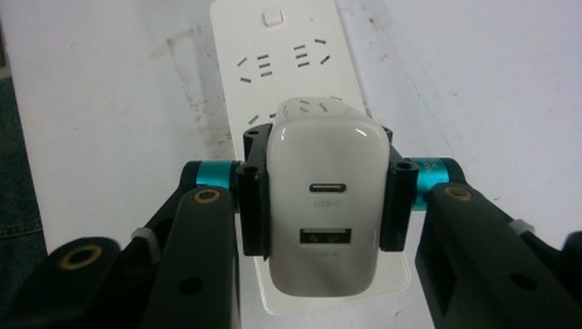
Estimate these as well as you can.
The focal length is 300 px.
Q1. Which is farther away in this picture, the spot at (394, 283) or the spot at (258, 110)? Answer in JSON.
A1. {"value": "spot at (258, 110)"}

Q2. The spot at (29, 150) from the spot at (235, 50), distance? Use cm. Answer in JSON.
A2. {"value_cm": 19}

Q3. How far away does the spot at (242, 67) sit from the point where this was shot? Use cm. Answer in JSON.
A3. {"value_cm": 20}

